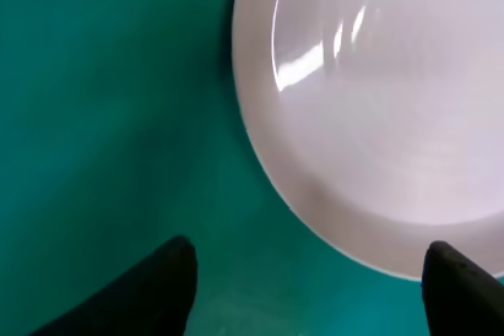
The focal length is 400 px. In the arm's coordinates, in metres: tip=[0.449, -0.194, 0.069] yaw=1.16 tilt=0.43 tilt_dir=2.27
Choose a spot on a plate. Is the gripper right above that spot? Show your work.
Plate: at (455, 21)
Spot straight below the gripper: (280, 197)
Offset right in the picture ≈ 0.075 m
Offset up in the picture ≈ 0.068 m
Picture right, in the arm's axes = (cos(yaw), sin(yaw)) = (cos(1.16), sin(1.16)) = (0.399, 0.917)
Picture up, in the arm's axes = (-sin(yaw), cos(yaw)) = (-0.917, 0.399)
Move = offset right × picture right + offset up × picture up = 0.075 × (0.399, 0.917) + 0.068 × (-0.917, 0.399) = (-0.032, 0.096) m
Target = tip + move = (0.449, -0.194) + (-0.032, 0.096) = (0.417, -0.098) m
Length of the move = √((-0.032)² + 0.096²) = 0.101 m
Lined up (within 0.02 m)? 0.101 ≥ 0.02, so no
